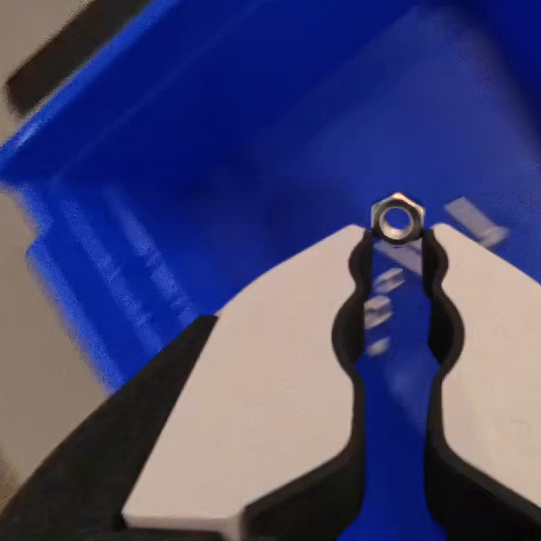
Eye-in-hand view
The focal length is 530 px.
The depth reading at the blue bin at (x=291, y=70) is 25.8 centimetres.
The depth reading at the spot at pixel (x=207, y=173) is 31.0 centimetres.
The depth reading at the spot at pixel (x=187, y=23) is 20.4 centimetres.
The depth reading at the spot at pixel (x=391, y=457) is 27.8 centimetres.
